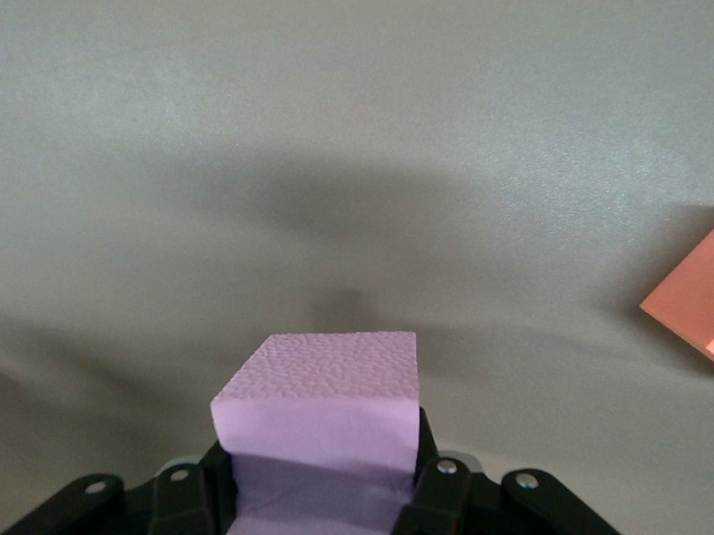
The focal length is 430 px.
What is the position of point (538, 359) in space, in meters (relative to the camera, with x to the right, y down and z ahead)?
(0.095, 0.048, 0.229)

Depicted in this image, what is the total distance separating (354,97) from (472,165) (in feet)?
0.233

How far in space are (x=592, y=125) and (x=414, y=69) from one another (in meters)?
0.090

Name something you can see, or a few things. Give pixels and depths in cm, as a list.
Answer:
- orange block (686, 301): 19.7 cm

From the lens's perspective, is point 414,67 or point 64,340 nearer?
point 414,67

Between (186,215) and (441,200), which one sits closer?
(441,200)

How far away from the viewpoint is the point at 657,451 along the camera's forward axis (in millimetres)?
225

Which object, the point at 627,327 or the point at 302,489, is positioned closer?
the point at 302,489

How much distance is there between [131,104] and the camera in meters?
0.253

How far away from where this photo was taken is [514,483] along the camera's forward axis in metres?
0.105

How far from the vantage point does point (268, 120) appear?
23.7 centimetres

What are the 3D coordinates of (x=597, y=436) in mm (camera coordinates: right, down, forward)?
(128, 90, 230)

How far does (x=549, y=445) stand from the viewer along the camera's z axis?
0.237 metres

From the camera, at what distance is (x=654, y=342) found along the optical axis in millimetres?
215

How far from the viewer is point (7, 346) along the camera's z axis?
30.7 cm

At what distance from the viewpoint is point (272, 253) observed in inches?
9.87

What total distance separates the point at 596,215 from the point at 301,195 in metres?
0.152

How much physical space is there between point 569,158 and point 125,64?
250 mm
